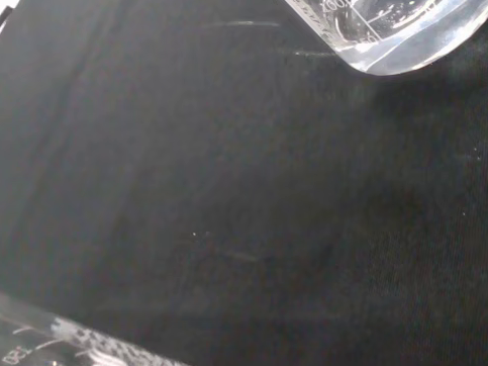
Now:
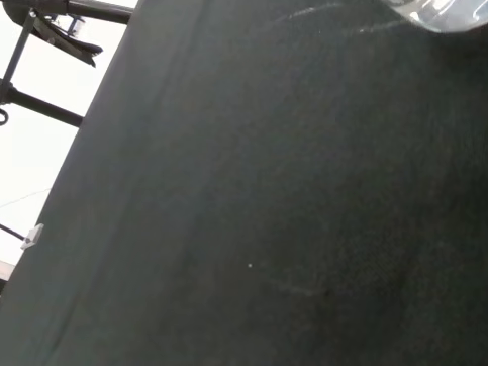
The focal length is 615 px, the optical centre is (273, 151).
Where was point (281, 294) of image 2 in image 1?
[225, 258]
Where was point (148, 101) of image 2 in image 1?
[65, 71]
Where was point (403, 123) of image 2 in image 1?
[332, 137]
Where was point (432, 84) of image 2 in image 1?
[356, 111]
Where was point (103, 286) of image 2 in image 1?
[25, 244]
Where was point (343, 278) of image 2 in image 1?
[280, 248]
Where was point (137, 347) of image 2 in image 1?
[74, 298]
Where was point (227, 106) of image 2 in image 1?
[163, 94]
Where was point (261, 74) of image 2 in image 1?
[199, 71]
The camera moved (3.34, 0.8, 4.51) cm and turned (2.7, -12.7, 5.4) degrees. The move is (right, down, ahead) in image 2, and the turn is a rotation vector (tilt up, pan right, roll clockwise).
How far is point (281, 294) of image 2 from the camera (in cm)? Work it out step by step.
Match in image 1: (225, 258)
Lens distortion: small
Corrected for the turn = (225, 258) rotated by (-2.7, 12.7, -5.4) degrees = (374, 287)
Disparity in x = 374 - 281 = 93 px
Pixels from centre = 374 - 273 = 101 px
Depth = (focal length × move right - pixels from centre × move ahead) / disparity = (615 × 3.34 - 101 × 4.51) / 93 = (2054.1 - 455.51) / 93 = 1598.59 / 93 = 17.2 cm
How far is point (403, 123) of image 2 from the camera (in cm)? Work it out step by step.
Match in image 1: (332, 137)
Lens distortion: small
Corrected for the turn = (332, 137) rotated by (-2.7, 12.7, -5.4) degrees = (474, 154)
Disparity in x = 474 - 403 = 71 px
Pixels from centre = 474 - 273 = 201 px
Depth = (focal length × move right - pixels from centre × move ahead) / disparity = (615 × 3.34 - 201 × 4.51) / 71 = (2054.1 - 906.51) / 71 = 1147.59 / 71 = 16.2 cm
